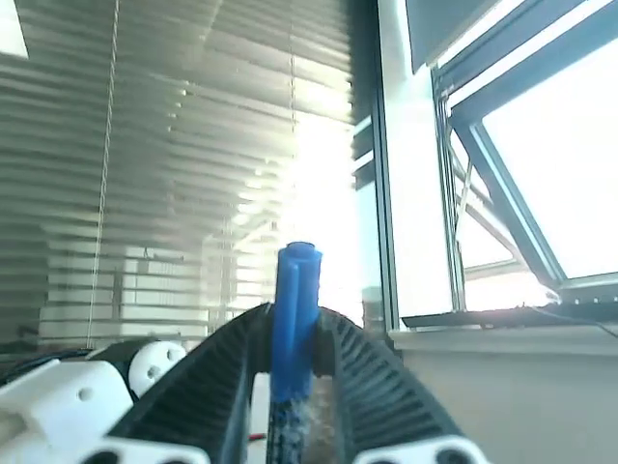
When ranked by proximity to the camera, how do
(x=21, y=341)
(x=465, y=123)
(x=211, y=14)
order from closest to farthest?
(x=21, y=341) < (x=211, y=14) < (x=465, y=123)

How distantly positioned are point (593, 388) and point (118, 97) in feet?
2.498

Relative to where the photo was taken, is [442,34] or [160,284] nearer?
[160,284]

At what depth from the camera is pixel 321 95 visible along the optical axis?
0.874m

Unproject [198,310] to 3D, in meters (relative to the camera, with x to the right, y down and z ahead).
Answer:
(-0.193, 0.124, 0.688)

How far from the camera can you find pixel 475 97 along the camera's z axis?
945 mm

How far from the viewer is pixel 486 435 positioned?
2.069ft

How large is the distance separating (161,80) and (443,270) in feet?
2.100

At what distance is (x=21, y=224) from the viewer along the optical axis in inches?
23.08

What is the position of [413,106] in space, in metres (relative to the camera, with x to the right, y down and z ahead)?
(0.206, -0.278, 0.967)

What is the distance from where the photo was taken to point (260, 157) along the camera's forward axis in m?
0.790

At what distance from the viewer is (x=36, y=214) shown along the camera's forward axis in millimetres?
597

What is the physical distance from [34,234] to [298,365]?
1.988 feet

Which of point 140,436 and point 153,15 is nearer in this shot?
point 140,436

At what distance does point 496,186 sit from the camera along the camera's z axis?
3.202 ft

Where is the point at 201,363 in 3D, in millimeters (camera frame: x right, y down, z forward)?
(-27, 30, 100)

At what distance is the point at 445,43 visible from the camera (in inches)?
33.07

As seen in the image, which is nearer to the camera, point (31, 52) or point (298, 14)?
point (31, 52)

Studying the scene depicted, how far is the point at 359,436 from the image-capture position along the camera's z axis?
0.080m

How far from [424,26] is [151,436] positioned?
3.139 feet

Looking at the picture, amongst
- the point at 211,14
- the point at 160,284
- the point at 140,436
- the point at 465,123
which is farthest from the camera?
the point at 465,123

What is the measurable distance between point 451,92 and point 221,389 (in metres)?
1.009

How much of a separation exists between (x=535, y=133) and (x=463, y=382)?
1.825 feet
